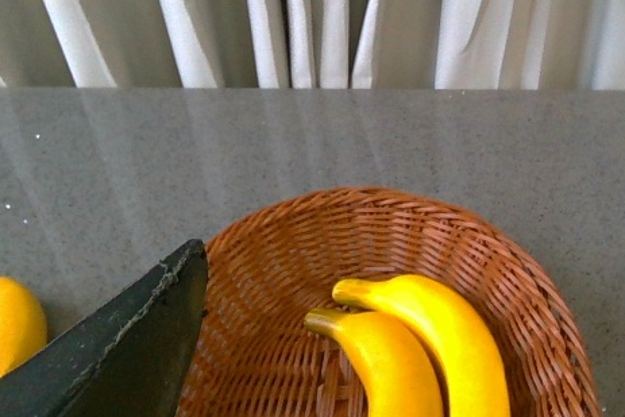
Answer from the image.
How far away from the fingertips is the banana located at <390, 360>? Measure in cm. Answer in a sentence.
The gap between the jaw tips and the banana located at <390, 360> is about 20.8 centimetres.
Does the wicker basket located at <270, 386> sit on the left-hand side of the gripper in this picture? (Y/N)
Y
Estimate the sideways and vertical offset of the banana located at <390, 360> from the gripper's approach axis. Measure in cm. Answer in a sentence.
To line the gripper up with the banana located at <390, 360> in its own frame, it should move 0.6 centimetres left and 17.6 centimetres down.
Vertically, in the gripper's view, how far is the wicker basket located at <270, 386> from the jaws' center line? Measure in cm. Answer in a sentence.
On the wrist cam picture, the wicker basket located at <270, 386> is away from where the fingers aim, vertically, by 21.3 centimetres down.
